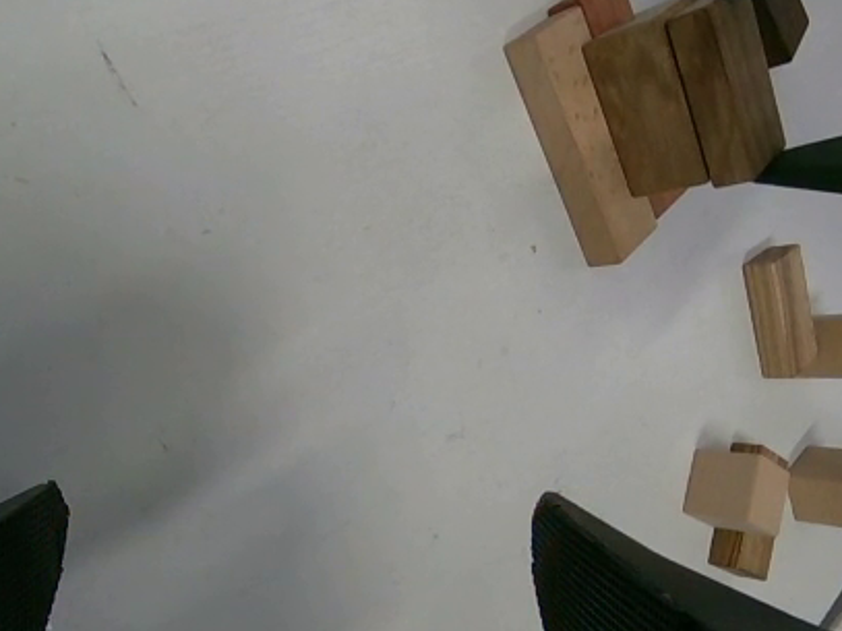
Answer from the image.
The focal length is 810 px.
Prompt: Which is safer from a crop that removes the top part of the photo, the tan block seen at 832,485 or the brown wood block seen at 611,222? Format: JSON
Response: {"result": "the tan block"}

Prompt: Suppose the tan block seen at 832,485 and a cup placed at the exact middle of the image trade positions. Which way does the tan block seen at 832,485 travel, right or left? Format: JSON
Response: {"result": "left"}

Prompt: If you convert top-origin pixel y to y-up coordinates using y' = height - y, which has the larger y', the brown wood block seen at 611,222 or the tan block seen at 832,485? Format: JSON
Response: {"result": "the brown wood block"}

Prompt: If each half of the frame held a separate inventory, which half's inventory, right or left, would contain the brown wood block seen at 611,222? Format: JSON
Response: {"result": "right"}

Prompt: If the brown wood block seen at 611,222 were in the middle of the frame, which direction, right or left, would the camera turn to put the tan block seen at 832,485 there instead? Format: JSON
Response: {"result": "right"}

